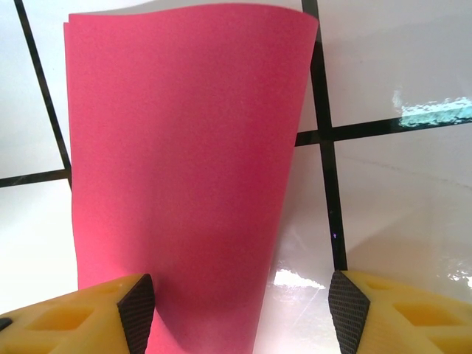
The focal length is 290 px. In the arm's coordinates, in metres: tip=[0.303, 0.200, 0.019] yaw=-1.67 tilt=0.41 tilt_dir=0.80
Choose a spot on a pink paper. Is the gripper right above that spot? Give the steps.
Pink paper: pixel (186, 96)
Spot straight below the gripper: (246, 280)
Error right in the picture ≈ -0.018 m
Error up in the picture ≈ 0.060 m
Picture right, in the arm's axes = (cos(yaw), sin(yaw)) = (cos(-1.67), sin(-1.67)) = (-0.099, -0.995)
Picture up, in the arm's axes = (-sin(yaw), cos(yaw)) = (0.995, -0.099)
Move = error right · picture right + error up · picture up = -0.018 · (-0.099, -0.995) + 0.060 · (0.995, -0.099) = (0.061, 0.012) m
Goal = tip + move = (0.303, 0.200) + (0.061, 0.012) = (0.364, 0.212) m
Distance to move = √(0.061² + 0.012²) = 0.062 m
Lined up (within 0.02 m)? 0.062 ≥ 0.02, so no
